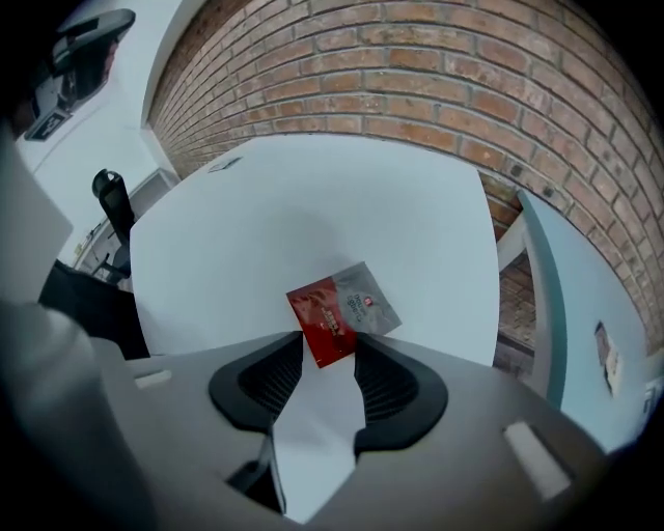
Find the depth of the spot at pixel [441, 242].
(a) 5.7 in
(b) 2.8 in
(a)
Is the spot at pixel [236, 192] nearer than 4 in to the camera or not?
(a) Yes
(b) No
(b)
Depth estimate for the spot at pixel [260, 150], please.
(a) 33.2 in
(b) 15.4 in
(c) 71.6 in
(b)
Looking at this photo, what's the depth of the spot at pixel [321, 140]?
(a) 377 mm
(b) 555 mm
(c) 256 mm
(a)
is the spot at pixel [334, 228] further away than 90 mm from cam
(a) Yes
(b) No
(a)
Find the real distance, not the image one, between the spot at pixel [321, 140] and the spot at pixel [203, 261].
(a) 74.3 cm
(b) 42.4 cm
(b)
